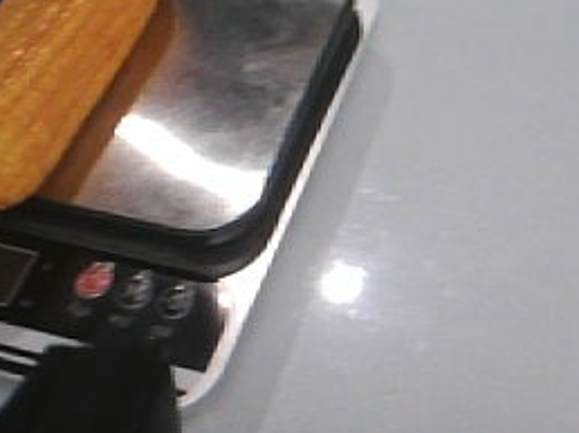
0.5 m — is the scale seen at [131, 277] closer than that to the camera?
yes
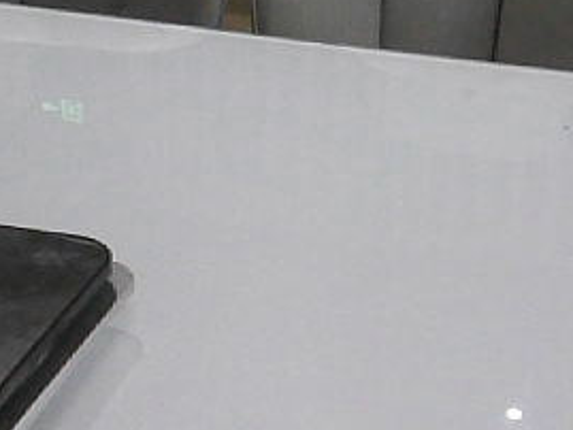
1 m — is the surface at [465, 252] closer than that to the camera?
yes
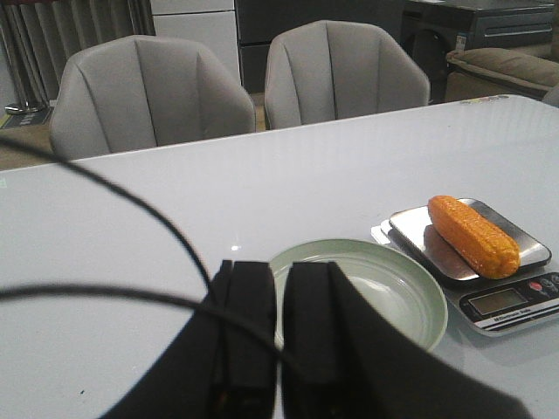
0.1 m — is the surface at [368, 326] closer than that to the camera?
yes
